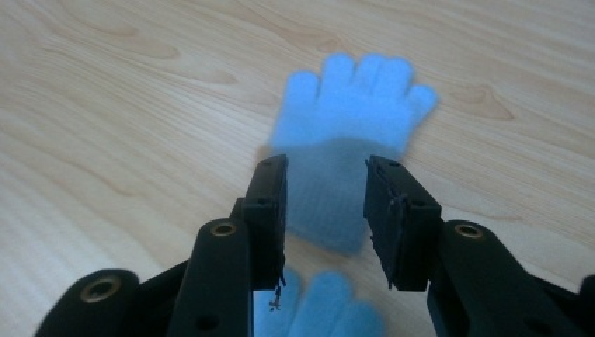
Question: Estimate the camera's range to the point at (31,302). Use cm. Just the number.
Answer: 14.5

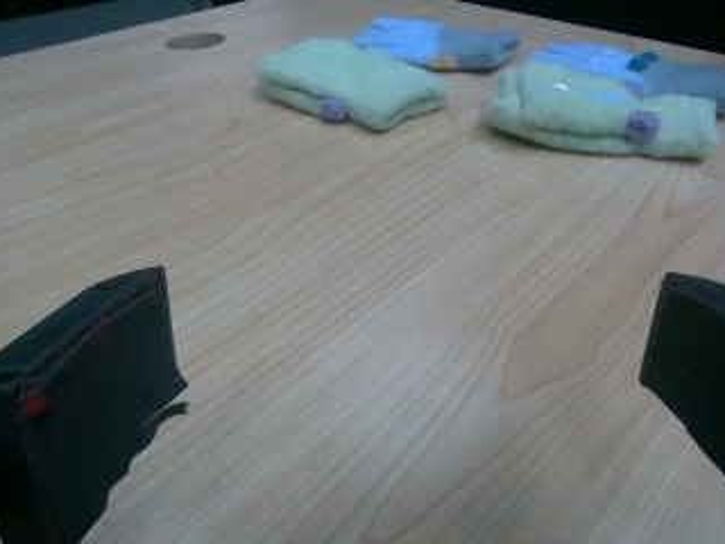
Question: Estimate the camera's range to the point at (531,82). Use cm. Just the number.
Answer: 26.6

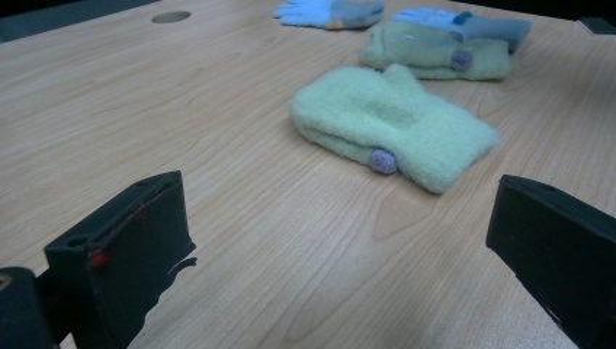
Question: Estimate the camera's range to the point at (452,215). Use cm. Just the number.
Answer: 15.5

